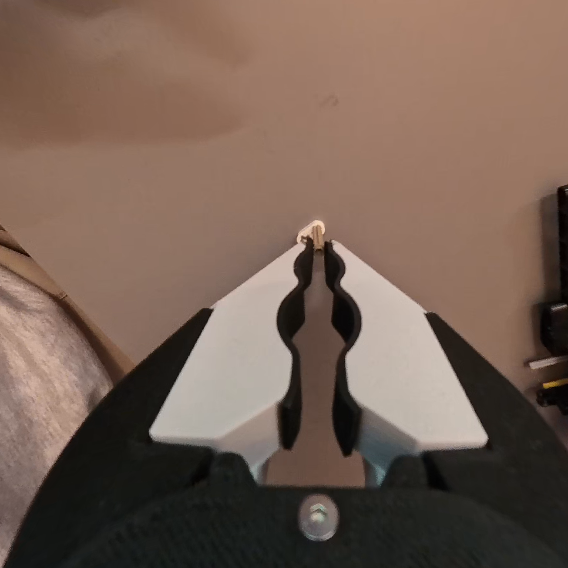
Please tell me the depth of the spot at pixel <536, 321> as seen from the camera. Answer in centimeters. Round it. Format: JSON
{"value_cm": 19}
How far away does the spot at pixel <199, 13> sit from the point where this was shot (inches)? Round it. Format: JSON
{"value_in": 5}
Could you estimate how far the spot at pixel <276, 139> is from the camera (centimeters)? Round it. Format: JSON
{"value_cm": 15}
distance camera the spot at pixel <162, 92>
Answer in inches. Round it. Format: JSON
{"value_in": 6}
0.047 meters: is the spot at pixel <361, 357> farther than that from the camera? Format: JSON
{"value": true}
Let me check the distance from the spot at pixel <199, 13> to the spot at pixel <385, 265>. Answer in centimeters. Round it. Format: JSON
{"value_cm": 14}
